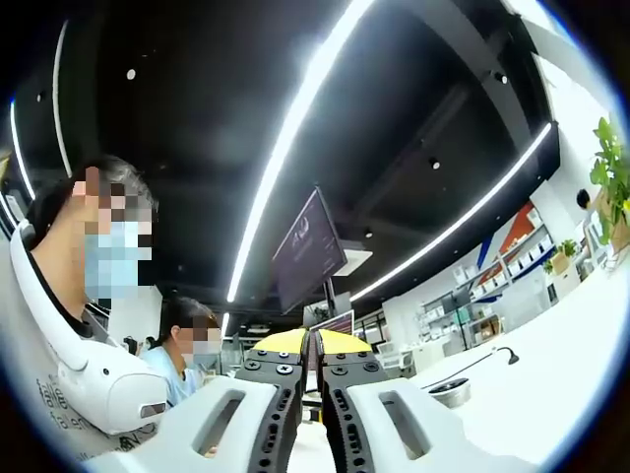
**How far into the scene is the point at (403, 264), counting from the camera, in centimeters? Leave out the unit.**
387

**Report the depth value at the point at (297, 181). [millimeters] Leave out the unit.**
2383

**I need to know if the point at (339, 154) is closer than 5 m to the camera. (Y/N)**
Y

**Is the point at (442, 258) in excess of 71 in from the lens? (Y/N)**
Y

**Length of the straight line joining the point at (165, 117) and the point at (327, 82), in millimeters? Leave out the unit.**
1617

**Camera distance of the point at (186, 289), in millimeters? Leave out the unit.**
4078

